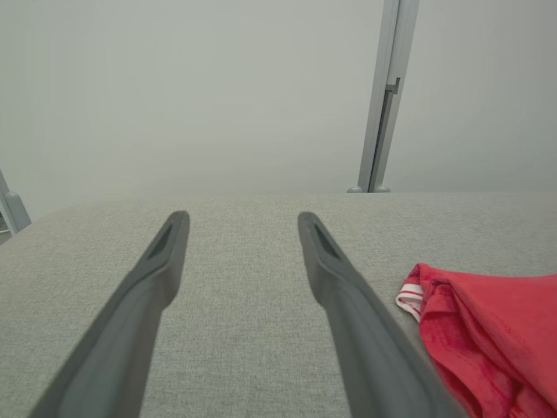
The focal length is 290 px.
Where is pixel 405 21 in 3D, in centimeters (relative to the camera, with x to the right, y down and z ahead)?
(26.8, -39.4, 59.6)

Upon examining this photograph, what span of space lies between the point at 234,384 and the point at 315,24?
65.7 centimetres

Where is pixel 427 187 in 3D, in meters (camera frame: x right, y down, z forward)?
(0.401, -0.059, 0.798)

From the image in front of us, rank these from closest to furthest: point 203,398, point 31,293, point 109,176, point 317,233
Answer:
point 317,233, point 203,398, point 31,293, point 109,176

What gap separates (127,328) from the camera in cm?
6.0

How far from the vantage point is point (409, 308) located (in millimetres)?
243

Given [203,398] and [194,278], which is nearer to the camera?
[203,398]

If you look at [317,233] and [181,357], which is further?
[181,357]

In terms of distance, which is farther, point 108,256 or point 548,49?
point 548,49

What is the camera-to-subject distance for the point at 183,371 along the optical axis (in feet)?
0.656

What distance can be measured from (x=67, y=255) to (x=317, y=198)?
13.70 inches

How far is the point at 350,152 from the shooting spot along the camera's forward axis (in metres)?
0.737

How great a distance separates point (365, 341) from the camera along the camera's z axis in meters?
0.065

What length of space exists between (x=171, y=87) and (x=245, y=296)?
57.5 centimetres

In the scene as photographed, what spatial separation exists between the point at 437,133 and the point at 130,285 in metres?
0.806

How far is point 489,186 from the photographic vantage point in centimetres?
79.9

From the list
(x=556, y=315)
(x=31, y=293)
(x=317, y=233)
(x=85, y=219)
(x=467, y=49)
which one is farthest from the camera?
(x=467, y=49)

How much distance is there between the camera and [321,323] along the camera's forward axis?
0.237 meters

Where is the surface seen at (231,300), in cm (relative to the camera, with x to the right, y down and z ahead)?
(-4.2, 8.2, 25.6)

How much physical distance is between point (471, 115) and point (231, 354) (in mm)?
772

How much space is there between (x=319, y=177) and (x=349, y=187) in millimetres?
87

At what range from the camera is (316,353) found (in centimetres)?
21.5

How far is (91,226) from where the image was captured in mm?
385
